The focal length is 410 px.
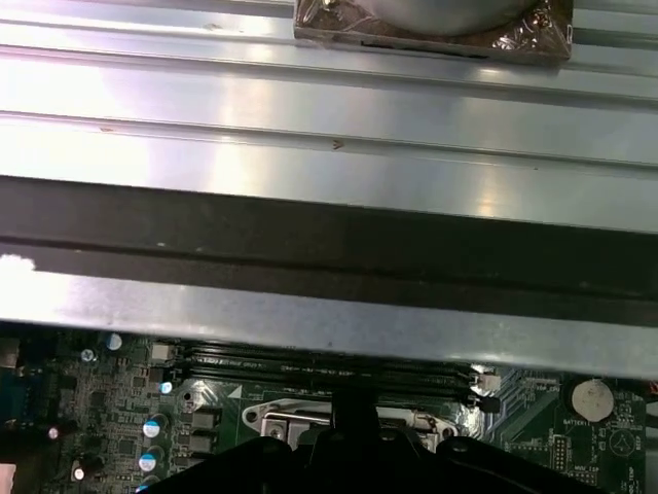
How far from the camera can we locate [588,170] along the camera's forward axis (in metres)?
0.231

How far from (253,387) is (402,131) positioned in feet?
0.522

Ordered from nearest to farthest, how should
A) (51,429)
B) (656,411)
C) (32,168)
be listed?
(51,429), (656,411), (32,168)

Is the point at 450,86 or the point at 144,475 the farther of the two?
the point at 450,86

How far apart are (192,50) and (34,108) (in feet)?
0.311

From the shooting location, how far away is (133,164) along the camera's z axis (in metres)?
0.234

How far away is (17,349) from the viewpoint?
173 millimetres

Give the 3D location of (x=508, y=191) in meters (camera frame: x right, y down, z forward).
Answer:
(0.104, -0.034, 0.233)

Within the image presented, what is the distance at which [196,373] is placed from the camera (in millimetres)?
195

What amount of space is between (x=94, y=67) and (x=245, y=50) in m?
0.087

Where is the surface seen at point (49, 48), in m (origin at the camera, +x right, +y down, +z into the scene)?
(-0.159, -0.116, 0.231)

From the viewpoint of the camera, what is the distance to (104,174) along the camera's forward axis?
0.763 ft

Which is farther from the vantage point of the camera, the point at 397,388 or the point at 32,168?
the point at 32,168

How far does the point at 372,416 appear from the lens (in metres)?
0.130

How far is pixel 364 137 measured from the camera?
23.2cm

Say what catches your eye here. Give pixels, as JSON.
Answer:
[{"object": "case wall", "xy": [330, 237]}]

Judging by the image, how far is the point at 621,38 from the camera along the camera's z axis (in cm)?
23.9

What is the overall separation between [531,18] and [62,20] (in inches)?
10.52
